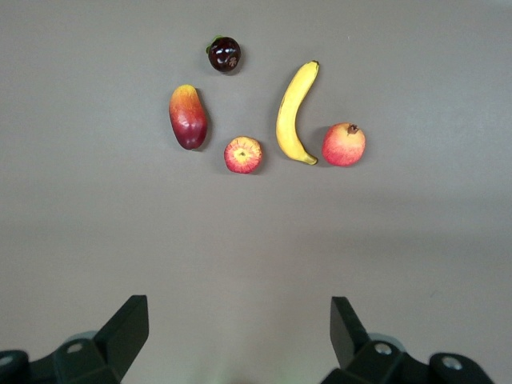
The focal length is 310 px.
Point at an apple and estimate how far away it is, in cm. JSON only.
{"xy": [344, 140], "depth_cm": 54.0}
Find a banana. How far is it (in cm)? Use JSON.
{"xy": [301, 83], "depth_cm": 56.7}
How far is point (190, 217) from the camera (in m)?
0.658
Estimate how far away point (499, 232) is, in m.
0.611
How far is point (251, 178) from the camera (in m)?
0.636
